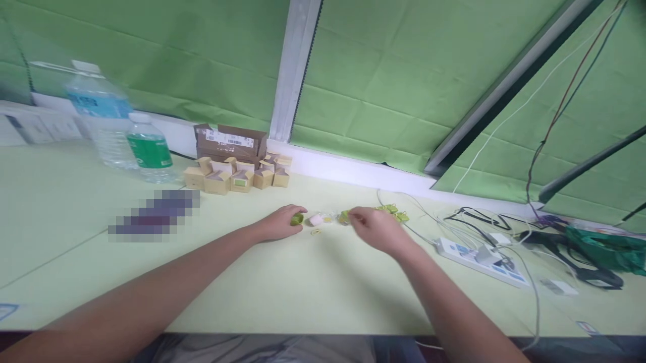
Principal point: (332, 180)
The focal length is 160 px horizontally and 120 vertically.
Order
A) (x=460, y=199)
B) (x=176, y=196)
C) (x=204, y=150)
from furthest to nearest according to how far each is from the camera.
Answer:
(x=460, y=199) → (x=204, y=150) → (x=176, y=196)

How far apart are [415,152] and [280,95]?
2.254 feet

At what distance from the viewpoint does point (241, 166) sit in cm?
49.7

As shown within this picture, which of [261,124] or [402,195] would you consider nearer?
[261,124]

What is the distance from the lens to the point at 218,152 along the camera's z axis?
0.49m

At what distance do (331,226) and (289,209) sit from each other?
0.477 feet

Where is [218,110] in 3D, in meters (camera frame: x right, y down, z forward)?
(-0.465, -0.379, 0.660)

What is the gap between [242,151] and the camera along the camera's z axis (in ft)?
1.63

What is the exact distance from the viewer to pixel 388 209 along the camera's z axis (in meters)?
0.57

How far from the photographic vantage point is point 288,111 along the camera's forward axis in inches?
24.51

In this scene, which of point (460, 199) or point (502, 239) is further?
point (460, 199)

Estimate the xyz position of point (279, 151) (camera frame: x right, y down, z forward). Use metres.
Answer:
(-0.231, -0.167, 0.713)

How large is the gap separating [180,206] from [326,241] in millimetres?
379

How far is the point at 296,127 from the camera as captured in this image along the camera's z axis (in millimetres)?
686

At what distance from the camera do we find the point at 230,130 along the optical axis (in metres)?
0.56

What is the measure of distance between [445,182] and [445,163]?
4.80 inches

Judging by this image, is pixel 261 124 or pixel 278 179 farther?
pixel 261 124

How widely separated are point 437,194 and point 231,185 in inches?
36.61

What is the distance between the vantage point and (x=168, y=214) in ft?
1.24

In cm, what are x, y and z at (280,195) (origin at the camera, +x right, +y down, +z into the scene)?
(-17.5, 7.1, 54.2)

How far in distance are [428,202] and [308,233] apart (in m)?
0.64

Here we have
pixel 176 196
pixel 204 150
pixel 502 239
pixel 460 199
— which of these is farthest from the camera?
pixel 460 199

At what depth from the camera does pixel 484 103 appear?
2.073ft
